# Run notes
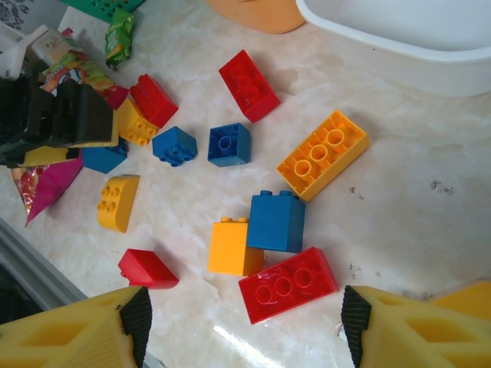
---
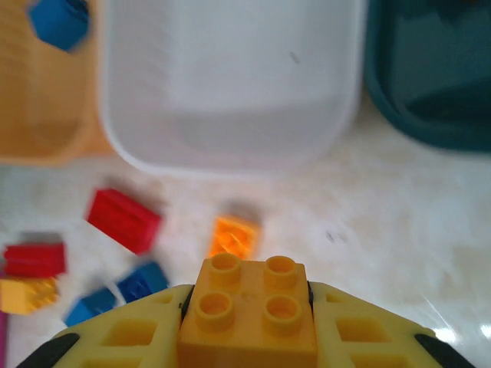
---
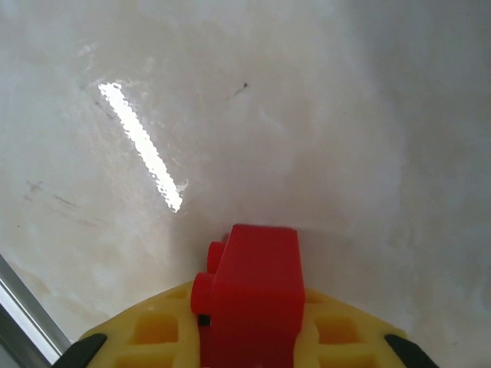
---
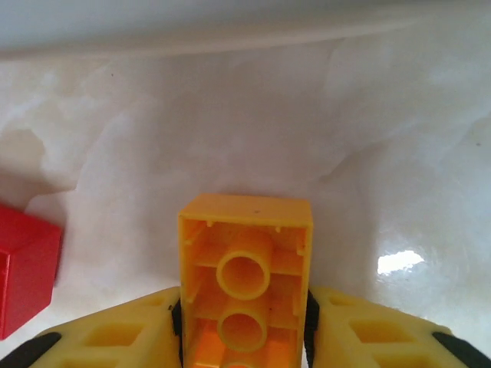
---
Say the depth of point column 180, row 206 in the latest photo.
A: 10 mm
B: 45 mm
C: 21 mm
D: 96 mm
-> D
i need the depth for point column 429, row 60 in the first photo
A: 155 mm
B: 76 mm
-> A
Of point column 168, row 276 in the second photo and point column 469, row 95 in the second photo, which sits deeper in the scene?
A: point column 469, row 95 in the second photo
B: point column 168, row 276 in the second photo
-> B
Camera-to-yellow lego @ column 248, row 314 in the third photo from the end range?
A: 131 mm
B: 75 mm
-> B
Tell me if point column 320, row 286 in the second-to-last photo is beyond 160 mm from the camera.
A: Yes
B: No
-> B
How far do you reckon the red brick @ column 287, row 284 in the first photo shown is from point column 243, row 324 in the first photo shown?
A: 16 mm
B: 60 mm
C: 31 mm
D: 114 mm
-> B
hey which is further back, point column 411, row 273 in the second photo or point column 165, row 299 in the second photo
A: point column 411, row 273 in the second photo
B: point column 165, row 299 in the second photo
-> A
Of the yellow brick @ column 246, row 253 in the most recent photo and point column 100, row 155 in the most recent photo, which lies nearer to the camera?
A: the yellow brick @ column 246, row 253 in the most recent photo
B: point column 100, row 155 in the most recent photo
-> A
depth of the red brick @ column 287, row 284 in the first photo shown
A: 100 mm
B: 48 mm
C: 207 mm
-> C
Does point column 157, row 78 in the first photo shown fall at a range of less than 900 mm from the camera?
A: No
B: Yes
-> B
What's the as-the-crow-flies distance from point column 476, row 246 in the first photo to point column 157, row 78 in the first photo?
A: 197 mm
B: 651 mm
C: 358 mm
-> C
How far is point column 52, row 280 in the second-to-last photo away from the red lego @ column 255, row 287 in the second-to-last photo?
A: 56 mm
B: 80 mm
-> B
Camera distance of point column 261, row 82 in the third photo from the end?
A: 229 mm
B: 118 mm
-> A
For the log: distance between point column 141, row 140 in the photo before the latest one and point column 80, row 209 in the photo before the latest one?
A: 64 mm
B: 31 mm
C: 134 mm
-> B
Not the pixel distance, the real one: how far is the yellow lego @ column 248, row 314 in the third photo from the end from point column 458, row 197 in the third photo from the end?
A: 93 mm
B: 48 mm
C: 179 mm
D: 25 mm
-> C
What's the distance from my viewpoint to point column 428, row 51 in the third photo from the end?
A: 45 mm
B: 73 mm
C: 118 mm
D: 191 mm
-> D
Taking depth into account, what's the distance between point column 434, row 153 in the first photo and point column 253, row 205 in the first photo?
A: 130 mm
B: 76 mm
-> A
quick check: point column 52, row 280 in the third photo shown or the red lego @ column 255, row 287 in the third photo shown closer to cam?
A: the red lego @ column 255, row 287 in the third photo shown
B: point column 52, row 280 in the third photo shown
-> A
